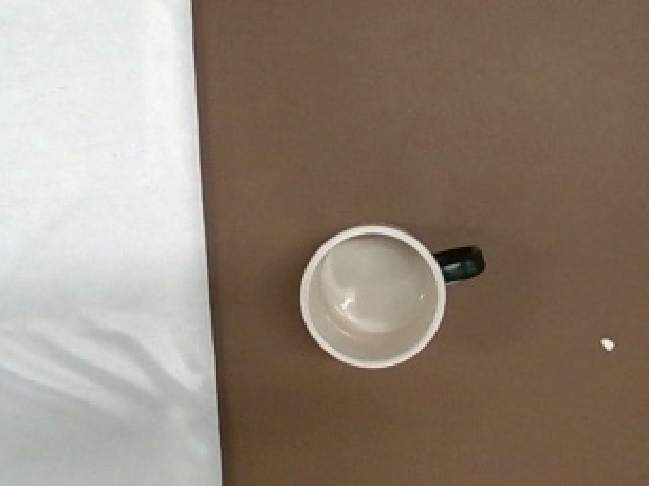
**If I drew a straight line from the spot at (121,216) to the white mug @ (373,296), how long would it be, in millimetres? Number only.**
195

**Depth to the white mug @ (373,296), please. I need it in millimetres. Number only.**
611

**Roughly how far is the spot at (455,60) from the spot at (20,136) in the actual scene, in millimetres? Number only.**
322

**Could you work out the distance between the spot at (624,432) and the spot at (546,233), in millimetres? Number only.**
168

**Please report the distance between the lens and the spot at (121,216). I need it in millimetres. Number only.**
627

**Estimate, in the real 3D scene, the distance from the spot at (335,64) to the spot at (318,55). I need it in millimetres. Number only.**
14

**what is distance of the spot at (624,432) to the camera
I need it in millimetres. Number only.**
606

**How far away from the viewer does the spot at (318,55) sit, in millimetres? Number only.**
601

